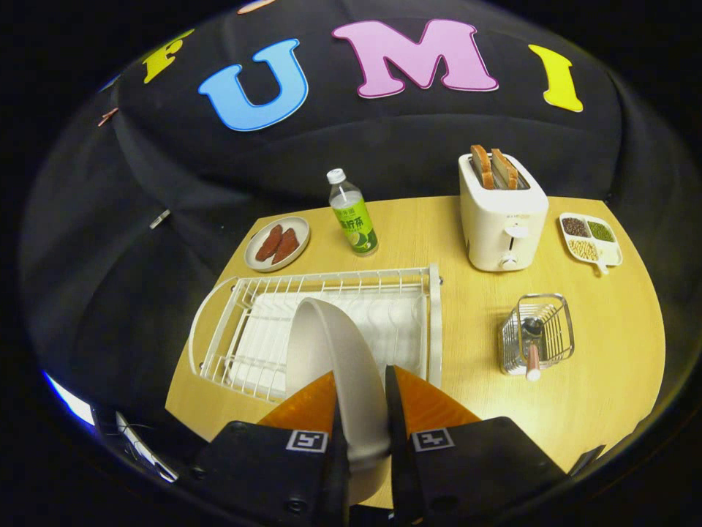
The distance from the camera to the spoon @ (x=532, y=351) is 19 cm.
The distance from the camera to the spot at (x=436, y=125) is 46 cm.
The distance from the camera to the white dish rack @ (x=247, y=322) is 45 cm.
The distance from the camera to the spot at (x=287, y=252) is 55 cm.
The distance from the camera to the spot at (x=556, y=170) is 47 cm.
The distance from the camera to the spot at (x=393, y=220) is 58 cm.
